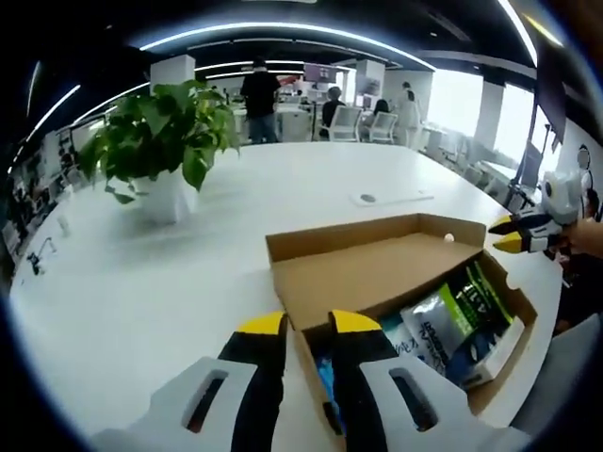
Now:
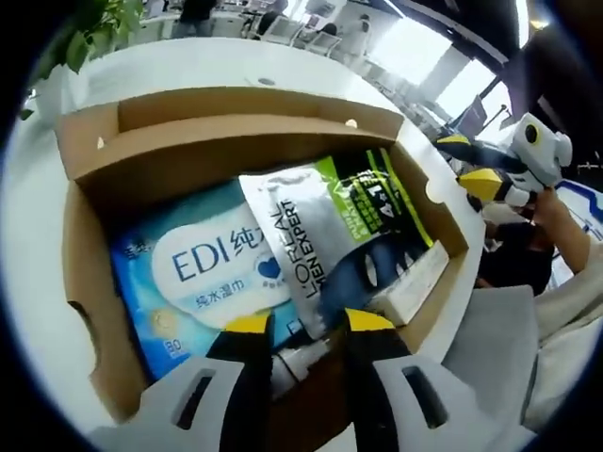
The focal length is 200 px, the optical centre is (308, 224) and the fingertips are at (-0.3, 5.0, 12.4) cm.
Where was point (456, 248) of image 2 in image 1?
[528, 317]
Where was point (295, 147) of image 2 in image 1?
[428, 286]
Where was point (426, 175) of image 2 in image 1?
[505, 270]
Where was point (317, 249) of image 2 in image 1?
[443, 346]
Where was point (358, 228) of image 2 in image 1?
[465, 327]
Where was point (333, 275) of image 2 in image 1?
[452, 359]
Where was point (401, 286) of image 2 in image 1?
[492, 355]
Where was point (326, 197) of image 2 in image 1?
[446, 312]
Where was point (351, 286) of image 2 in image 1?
[462, 363]
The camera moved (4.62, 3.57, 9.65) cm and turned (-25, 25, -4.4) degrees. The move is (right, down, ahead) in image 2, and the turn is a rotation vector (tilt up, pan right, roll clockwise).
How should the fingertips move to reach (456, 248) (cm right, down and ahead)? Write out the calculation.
Same point in image 1: (528, 317)
Lens distortion: too large to triangulate
Depth ~ 17.6 cm
Right of the camera ~ 16.4 cm
Down from the camera ~ 2.6 cm
From the fingertips = (right, down, depth) - fingertips = (16.4, 2.6, 17.6) - (-0.3, 5.0, 12.4) = (16.7, -2.4, 5.2) cm
Between the fingers? no
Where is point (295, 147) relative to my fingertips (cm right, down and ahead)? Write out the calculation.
Same point in image 1: (428, 286)
Lens distortion: too large to triangulate
Depth ~ 13.7 cm
Right of the camera ~ -1.0 cm
Down from the camera ~ -5.6 cm
From the fingertips = (right, down, depth) - fingertips = (-1.0, -5.6, 13.7) - (-0.3, 5.0, 12.4) = (-0.7, -10.6, 1.3) cm
Between the fingers? no
